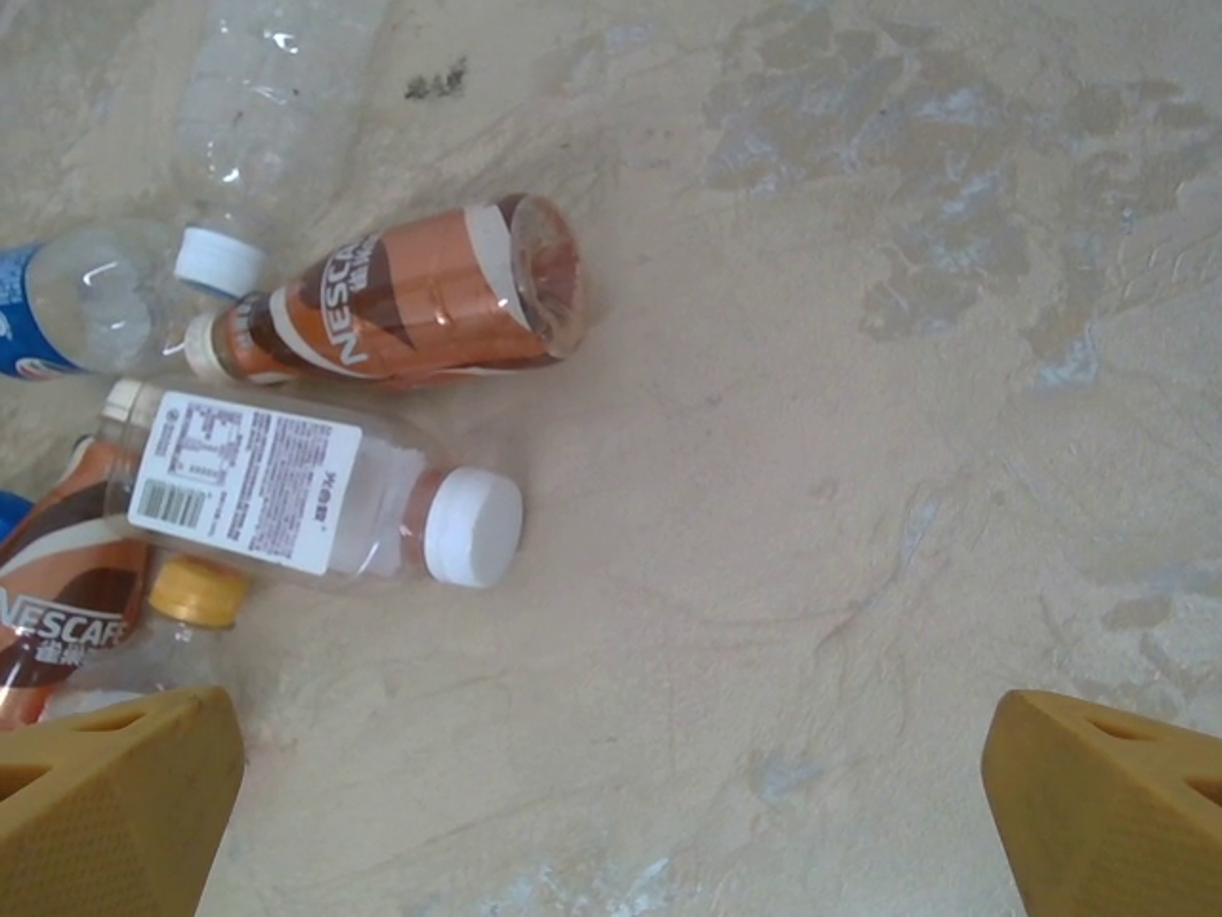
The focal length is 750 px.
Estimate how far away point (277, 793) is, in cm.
28.9
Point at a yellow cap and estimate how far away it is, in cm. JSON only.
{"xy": [201, 593], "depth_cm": 26.9}
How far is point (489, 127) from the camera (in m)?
0.32
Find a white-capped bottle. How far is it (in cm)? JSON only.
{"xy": [260, 482], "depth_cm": 26.9}
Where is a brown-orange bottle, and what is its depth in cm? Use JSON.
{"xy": [468, 291], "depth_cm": 23.4}
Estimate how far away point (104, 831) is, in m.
0.07
